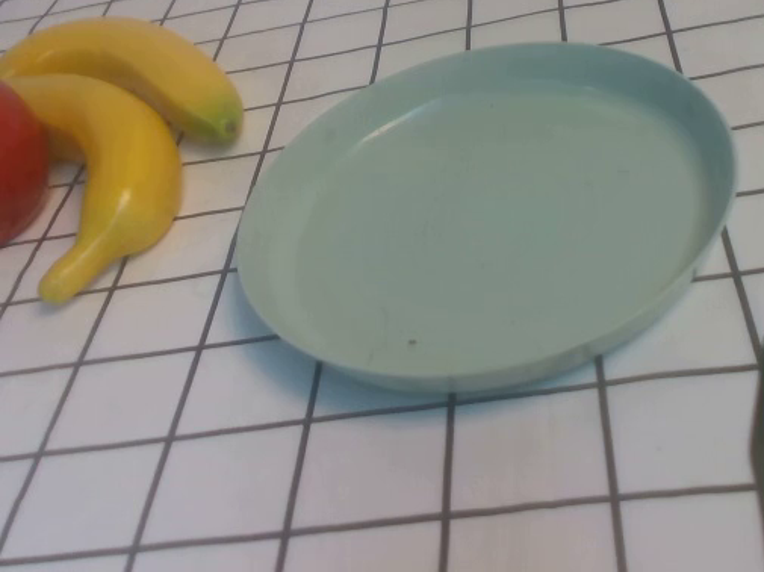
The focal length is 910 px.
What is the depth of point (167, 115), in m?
0.420
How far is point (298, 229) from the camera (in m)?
0.358
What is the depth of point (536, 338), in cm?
29.1
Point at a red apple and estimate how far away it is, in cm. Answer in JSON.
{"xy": [24, 149], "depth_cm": 40.0}
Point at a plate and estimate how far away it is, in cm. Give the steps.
Position in the image: (495, 212)
Opposite edges: (240, 268), (734, 170)
Apparent size = sqrt((734 - 240)^2 + (268 - 170)^2) = 504 px
True size ≈ 17.9 cm
Depth = focal length * true size / apparent size = 910 * 17.9 / 504 = 32.3 cm
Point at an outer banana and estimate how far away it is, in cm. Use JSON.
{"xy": [93, 118], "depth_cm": 39.9}
